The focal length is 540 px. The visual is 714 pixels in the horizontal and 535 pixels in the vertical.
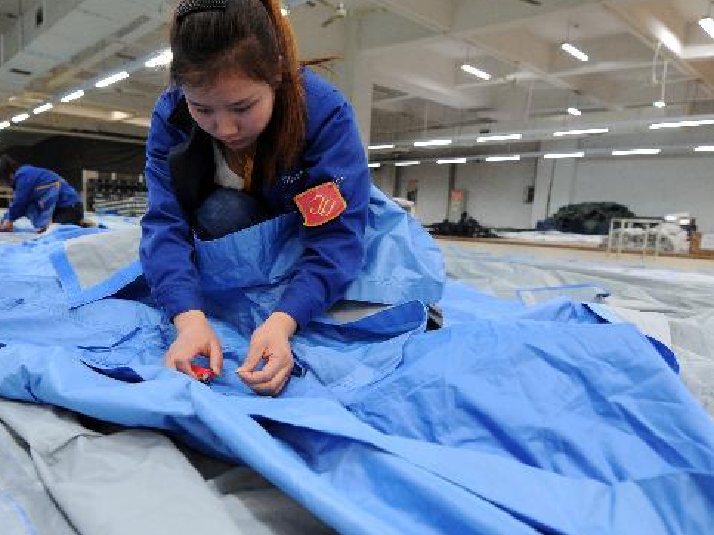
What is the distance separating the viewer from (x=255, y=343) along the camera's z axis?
79cm

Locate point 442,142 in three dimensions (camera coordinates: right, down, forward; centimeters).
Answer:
(166, -251, 1161)

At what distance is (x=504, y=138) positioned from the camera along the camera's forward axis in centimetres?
1002

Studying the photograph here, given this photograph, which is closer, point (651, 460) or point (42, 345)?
point (651, 460)

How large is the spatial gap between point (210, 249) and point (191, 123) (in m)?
0.25

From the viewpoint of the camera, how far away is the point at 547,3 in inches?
235

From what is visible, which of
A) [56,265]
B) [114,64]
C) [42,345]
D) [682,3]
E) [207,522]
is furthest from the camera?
[114,64]

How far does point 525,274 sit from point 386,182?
15.4 m

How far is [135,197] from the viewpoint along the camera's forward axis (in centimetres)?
885

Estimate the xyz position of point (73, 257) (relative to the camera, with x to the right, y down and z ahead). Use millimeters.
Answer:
(-703, -21, 1254)

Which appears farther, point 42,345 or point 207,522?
point 42,345

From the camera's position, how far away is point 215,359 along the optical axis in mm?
778

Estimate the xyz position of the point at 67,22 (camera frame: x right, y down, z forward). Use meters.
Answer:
(-3.09, -2.56, 5.59)

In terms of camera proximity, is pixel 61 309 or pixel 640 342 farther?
pixel 61 309

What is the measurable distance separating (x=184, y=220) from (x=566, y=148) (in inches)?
554

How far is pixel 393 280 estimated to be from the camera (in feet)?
3.35

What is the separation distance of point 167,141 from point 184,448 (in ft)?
2.34

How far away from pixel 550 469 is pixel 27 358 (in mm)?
641

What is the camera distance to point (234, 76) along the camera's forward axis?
81 cm

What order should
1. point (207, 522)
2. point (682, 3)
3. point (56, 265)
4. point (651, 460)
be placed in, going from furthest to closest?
point (682, 3) → point (56, 265) → point (651, 460) → point (207, 522)

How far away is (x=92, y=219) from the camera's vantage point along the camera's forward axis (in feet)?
17.8

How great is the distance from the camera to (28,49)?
21.3 feet

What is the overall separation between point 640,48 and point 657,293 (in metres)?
6.97
